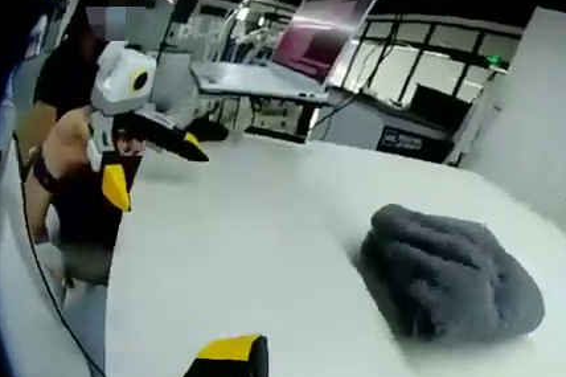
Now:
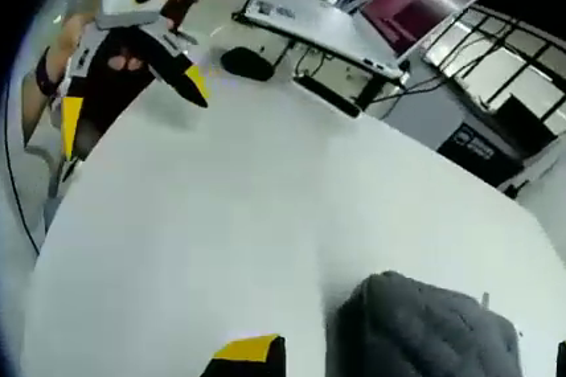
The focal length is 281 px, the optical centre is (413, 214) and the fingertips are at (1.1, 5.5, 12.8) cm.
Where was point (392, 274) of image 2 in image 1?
[389, 206]
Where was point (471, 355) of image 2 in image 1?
[459, 233]
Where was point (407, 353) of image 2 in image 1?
[418, 243]
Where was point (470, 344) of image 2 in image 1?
[455, 229]
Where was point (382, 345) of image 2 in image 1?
[400, 247]
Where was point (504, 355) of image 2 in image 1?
[482, 233]
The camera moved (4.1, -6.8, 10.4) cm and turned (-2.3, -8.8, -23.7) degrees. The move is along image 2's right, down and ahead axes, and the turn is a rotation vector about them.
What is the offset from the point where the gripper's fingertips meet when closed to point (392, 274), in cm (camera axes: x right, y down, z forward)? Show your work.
In image 1: (389, 206)
Lens distortion: small
With the camera's turn undone = (389, 206) rotated by (2.3, 8.8, 23.7) degrees = (439, 195)
Parallax in y = 195 - 274 = -79 px
Pixels from centre = 195 - 214 = -19 px
Depth = (focal length * move down - pixels from centre * move ahead) / parallax = (281 * (-6.8) - (-19) * 10.4) / (-79) = (-1910.8 - (-197.6)) / (-79) = -1713.2 / (-79) = 21.7 cm
Right of the camera = (x - centre x) * depth / focal length = (392 - 413) * 21.7 / 281 = -1.6 cm
Down from the camera = (y - centre y) * depth / focal length = (274 - 214) * 21.7 / 281 = 4.6 cm
From the fingertips = (right, down, depth) - fingertips = (-1.6, 4.6, 21.7) - (1.1, 5.5, 12.8) = (-2.7, -0.9, 8.9) cm
Between the fingers? no
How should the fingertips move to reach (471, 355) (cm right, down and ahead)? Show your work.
In image 1: (459, 233)
Lens distortion: too large to triangulate
Depth by eye: about 18.6 cm
Right of the camera: about 4.3 cm
Down from the camera: about 10.4 cm
From the fingertips = (right, down, depth) - fingertips = (4.3, 10.4, 18.6) - (1.1, 5.5, 12.8) = (3.2, 4.9, 5.8) cm
Between the fingers? no
